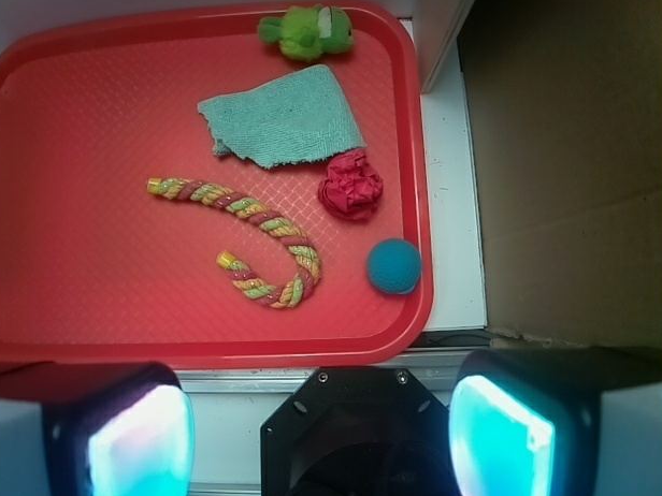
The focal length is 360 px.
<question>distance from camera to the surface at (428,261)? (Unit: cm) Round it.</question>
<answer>29 cm.</answer>
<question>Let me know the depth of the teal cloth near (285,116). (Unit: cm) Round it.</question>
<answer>30 cm.</answer>
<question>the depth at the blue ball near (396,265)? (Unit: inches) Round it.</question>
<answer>11 in.</answer>
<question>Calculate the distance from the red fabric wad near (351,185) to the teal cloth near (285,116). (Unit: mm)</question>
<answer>93 mm.</answer>
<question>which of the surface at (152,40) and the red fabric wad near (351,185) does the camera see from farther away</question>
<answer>The surface at (152,40).</answer>
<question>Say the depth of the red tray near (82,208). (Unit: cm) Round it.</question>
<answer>30 cm.</answer>
